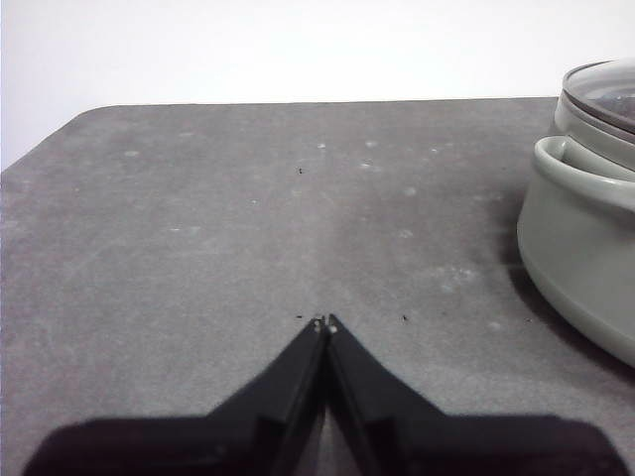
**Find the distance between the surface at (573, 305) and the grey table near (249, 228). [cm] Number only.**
26.1

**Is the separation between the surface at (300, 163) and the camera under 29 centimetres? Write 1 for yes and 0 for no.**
0

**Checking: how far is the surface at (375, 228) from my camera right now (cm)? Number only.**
40.6

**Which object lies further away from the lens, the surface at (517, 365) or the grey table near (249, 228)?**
grey table near (249, 228)

